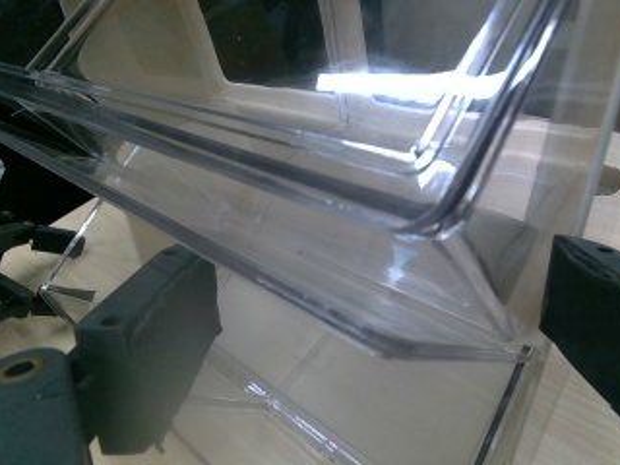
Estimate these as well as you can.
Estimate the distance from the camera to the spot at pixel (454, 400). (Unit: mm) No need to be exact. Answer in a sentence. The spot at pixel (454, 400) sits 235 mm from the camera.
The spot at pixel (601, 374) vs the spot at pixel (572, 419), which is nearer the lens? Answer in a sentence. Between the spot at pixel (601, 374) and the spot at pixel (572, 419), the one that comes first in depth is the spot at pixel (601, 374).
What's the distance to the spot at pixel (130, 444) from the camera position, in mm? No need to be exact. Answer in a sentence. The spot at pixel (130, 444) appears at a camera distance of 72 mm.
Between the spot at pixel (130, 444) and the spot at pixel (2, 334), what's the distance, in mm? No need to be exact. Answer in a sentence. The vector from the spot at pixel (130, 444) to the spot at pixel (2, 334) has a length of 382 mm.
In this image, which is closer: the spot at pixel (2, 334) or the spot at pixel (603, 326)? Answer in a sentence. From the camera's viewpoint, the closer of the spot at pixel (2, 334) and the spot at pixel (603, 326) is the spot at pixel (603, 326).
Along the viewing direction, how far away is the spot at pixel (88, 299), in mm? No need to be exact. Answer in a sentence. The camera depth at the spot at pixel (88, 299) is 364 mm.
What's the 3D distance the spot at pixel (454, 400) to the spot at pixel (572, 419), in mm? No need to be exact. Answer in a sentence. The vector from the spot at pixel (454, 400) to the spot at pixel (572, 419) has a length of 61 mm.
